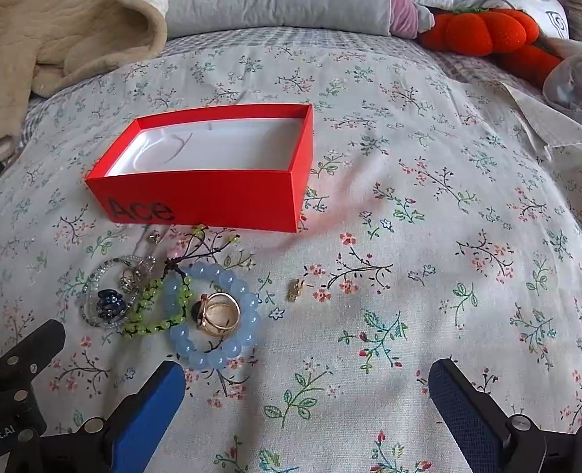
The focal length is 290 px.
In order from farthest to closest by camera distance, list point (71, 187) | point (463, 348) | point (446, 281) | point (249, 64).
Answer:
point (249, 64) → point (71, 187) → point (446, 281) → point (463, 348)

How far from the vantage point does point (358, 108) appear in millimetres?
360

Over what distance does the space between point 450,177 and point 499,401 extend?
0.208 metres

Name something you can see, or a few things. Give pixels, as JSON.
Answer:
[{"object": "clear bead bracelet", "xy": [102, 294]}, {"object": "orange plush", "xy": [491, 31]}, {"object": "beige fleece garment", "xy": [61, 26]}, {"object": "light blue bead bracelet", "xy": [217, 315]}, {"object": "green bead bracelet", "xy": [161, 305]}]

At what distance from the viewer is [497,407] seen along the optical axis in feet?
0.193

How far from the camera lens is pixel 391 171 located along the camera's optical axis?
0.845 feet

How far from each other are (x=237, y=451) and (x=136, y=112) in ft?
1.625

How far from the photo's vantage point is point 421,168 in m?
0.260

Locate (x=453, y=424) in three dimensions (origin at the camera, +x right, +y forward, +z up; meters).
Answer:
(0.055, 0.071, -0.061)

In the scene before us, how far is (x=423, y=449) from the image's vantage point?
4.50 inches

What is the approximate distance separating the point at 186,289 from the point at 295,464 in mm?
124

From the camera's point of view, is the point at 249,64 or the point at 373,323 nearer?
the point at 373,323

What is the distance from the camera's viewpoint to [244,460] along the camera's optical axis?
0.374 ft

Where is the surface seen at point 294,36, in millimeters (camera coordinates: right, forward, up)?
(0, 528, 441)

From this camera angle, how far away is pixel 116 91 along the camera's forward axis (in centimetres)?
43.4

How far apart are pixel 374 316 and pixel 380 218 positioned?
0.079 m

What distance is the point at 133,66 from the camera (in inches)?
16.57

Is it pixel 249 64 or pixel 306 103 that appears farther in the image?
pixel 249 64
